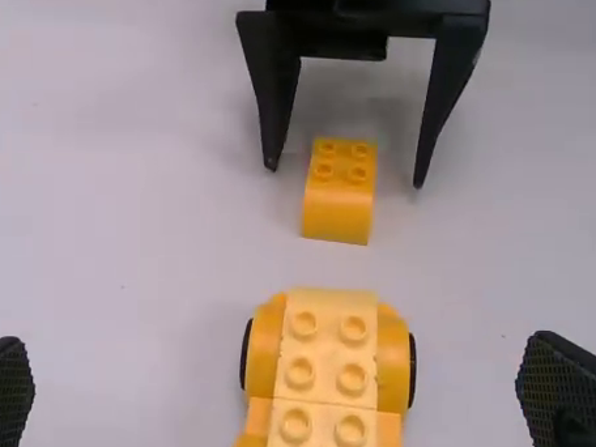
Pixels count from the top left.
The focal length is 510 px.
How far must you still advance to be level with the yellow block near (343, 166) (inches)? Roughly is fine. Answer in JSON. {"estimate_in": 6}
